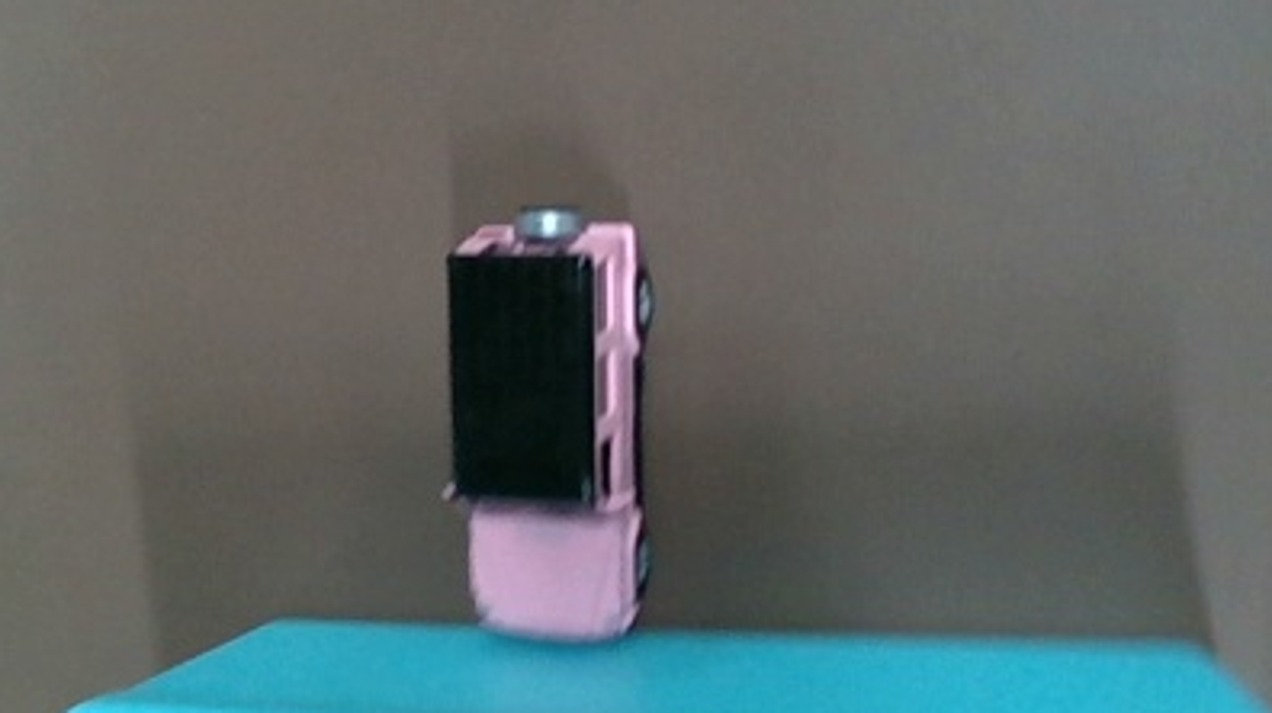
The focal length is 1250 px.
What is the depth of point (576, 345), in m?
0.341
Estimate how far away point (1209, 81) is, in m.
0.325
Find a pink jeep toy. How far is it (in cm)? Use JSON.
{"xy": [554, 306], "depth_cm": 34.2}
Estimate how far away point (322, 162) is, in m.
0.406
